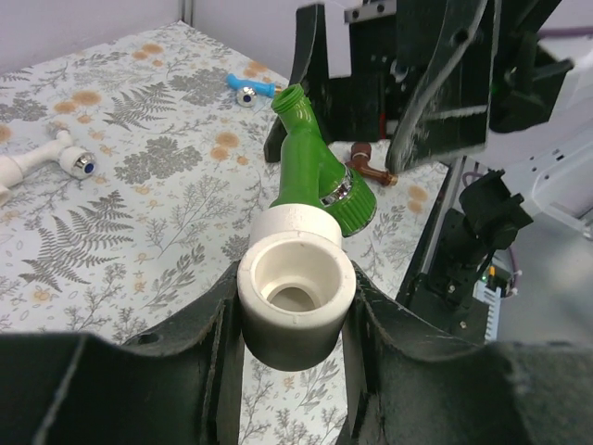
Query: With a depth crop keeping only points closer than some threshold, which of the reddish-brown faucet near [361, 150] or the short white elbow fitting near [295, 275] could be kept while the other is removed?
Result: The short white elbow fitting.
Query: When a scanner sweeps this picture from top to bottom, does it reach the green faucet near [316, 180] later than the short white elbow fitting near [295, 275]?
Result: No.
